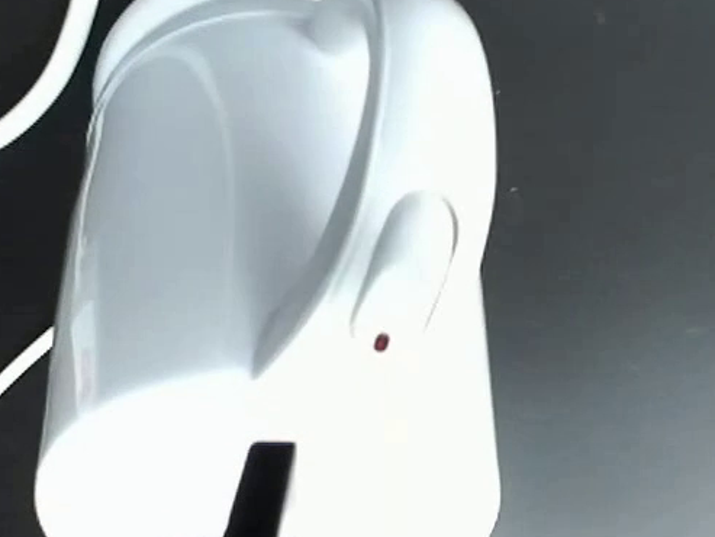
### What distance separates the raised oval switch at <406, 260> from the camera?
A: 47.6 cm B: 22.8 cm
B

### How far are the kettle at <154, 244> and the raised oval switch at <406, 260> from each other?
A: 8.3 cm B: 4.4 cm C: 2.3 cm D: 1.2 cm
A

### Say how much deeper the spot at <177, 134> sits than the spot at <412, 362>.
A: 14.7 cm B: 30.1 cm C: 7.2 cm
C

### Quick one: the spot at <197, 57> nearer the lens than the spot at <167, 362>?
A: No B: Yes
A

